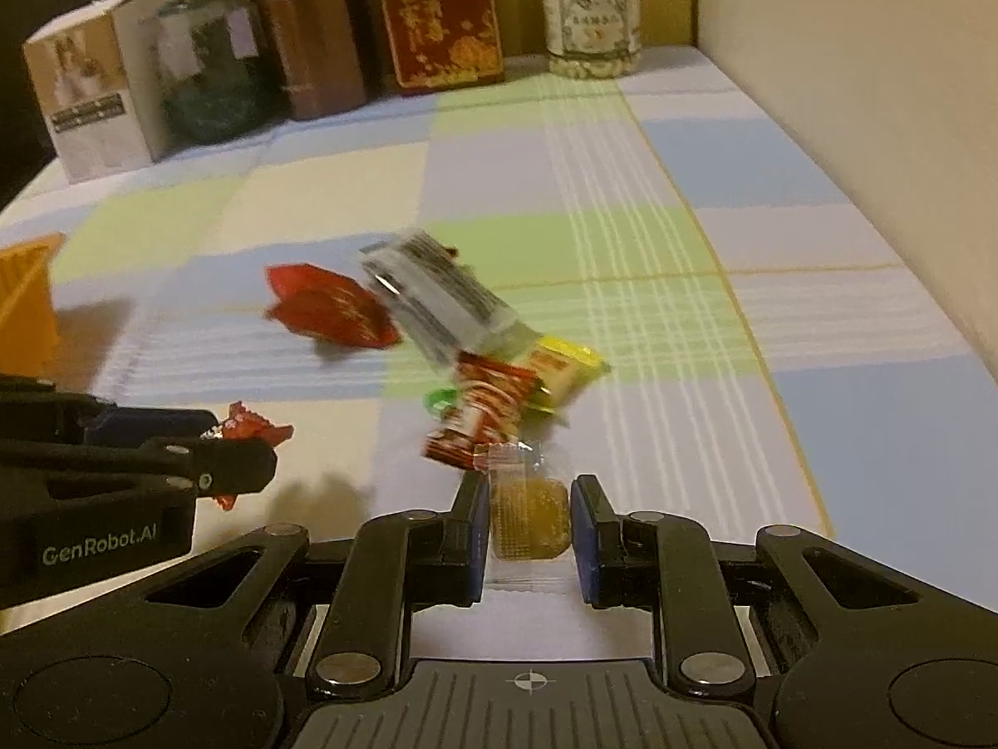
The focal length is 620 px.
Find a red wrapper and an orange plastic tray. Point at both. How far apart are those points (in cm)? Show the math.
Red wrapper: at (321, 303), depth ≈ 28.7 cm
Orange plastic tray: at (16, 317), depth ≈ 27.5 cm
Gap in the image plane ≈ 20.3 cm
Depth gap = 28.7 - 27.5 = 1.2 cm
Distance = sqrt(gap in the image plane^2 + depth gap^2) = sqrt(20.3^2 + 1.2^2) = 20.3 cm
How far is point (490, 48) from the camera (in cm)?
55.8
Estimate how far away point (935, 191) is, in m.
0.283
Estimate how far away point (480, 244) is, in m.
0.366
